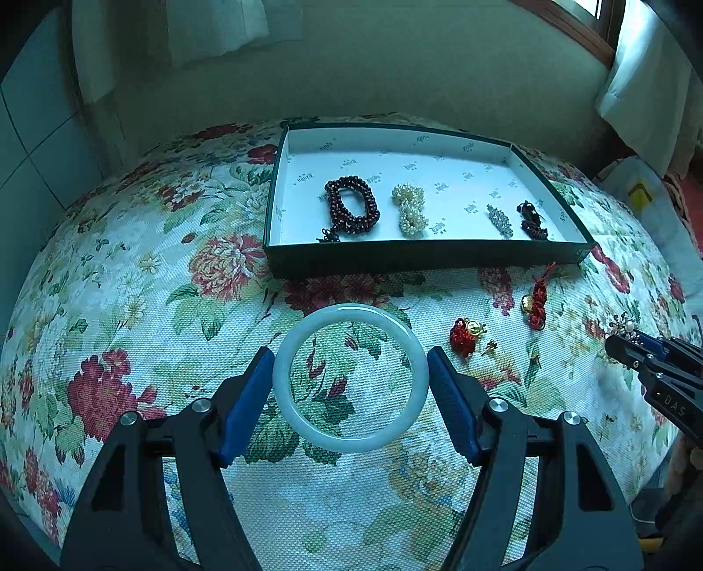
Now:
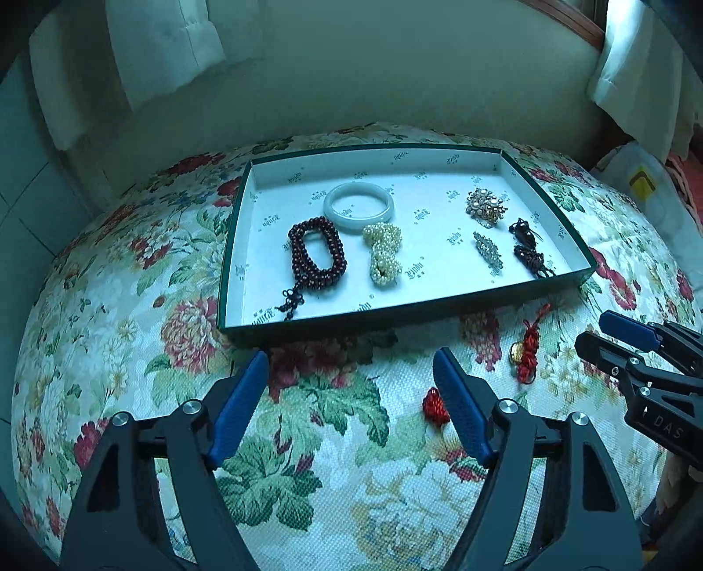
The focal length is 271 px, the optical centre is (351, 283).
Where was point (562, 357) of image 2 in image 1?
[566, 316]
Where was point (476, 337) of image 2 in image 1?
[492, 287]
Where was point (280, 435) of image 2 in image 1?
[314, 358]
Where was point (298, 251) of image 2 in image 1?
[335, 200]
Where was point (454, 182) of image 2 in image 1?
[468, 166]
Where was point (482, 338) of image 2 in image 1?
[497, 288]
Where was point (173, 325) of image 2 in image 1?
[203, 257]
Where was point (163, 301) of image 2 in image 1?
[193, 237]
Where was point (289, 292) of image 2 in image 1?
[327, 231]
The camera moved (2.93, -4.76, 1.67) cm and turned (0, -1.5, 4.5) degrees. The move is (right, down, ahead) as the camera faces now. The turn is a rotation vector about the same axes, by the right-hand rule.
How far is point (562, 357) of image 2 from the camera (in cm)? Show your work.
Match in image 1: (566, 316)
Lens distortion: too large to triangulate
Depth ≈ 17.0 cm
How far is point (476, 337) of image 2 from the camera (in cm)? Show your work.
Match in image 1: (492, 287)
Lens distortion: too large to triangulate
Depth ≈ 18.6 cm
